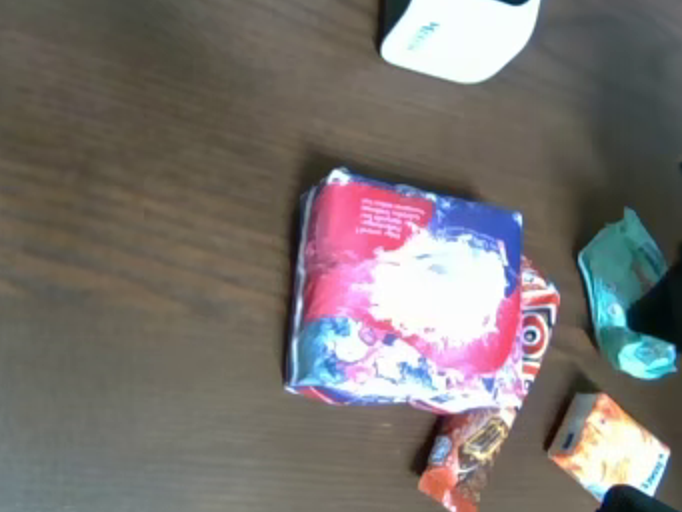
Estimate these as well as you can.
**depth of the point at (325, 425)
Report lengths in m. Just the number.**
0.378

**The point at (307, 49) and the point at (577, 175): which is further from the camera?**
point at (577, 175)

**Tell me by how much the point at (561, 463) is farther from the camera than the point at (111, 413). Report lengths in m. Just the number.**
0.107

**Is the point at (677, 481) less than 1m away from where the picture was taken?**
yes

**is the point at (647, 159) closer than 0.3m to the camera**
no

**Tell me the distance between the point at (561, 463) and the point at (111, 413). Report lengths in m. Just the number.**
0.289

